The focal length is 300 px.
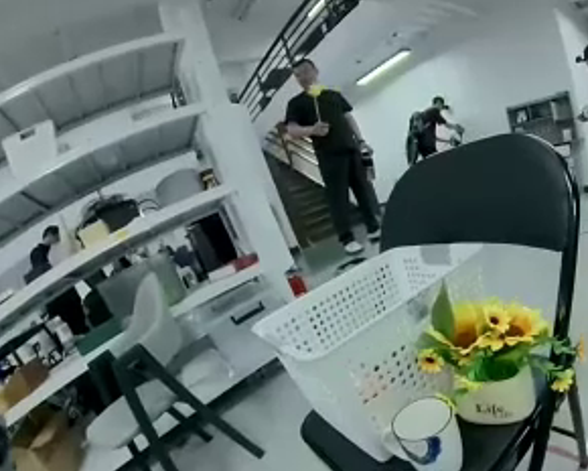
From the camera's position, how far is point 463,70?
12.546ft

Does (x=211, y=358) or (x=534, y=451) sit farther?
(x=211, y=358)

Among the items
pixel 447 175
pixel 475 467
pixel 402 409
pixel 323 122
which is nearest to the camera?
pixel 475 467

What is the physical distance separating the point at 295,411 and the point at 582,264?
1825 mm

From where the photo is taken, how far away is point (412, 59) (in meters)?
4.493

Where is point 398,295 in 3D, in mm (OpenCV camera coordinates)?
(223, 127, 640)

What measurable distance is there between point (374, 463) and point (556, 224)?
17.20 inches

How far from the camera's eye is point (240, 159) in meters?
2.055

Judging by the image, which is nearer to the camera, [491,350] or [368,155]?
[491,350]

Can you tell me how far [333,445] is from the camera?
430 millimetres

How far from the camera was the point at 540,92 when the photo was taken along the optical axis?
2958 millimetres

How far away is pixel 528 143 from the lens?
0.384 meters

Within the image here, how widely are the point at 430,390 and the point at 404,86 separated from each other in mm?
5348

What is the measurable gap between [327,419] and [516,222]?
1.508 ft

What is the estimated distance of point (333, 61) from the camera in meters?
4.929

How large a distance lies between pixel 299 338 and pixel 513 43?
14.729 feet

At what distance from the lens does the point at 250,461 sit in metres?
1.076

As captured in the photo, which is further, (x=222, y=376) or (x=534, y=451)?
(x=222, y=376)

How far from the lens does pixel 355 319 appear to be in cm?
59.6

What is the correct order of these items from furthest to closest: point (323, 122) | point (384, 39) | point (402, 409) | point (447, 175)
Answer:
point (384, 39) → point (323, 122) → point (447, 175) → point (402, 409)

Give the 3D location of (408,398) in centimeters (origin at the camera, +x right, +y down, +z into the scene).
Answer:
(14.5, 22.1, 35.7)

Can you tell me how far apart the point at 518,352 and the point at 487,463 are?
15.8 cm

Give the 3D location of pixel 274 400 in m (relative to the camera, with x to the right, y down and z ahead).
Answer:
(-0.140, 0.800, 1.439)
